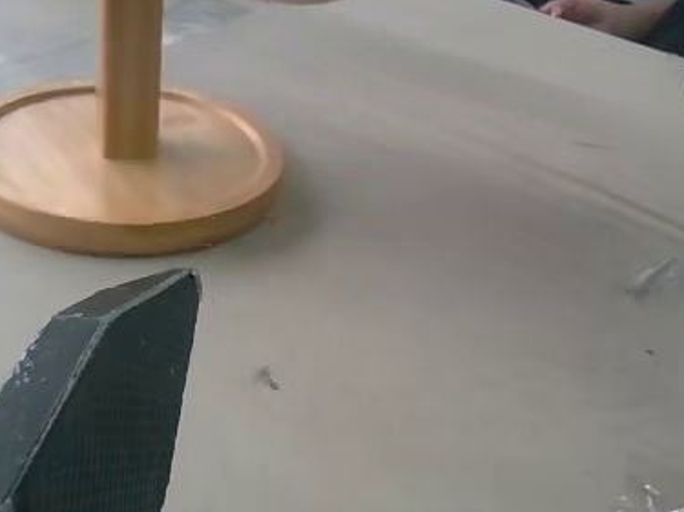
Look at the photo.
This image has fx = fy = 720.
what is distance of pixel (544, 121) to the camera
44.4 cm
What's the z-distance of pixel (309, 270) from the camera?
27.0 cm
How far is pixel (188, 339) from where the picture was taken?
9.7 cm
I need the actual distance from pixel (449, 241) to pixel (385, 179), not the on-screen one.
5.4 cm
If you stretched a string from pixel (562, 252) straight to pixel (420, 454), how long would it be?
14.5 cm
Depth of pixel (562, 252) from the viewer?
31.6 cm
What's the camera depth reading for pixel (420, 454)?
20.7 cm
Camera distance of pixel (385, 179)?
34.3 cm
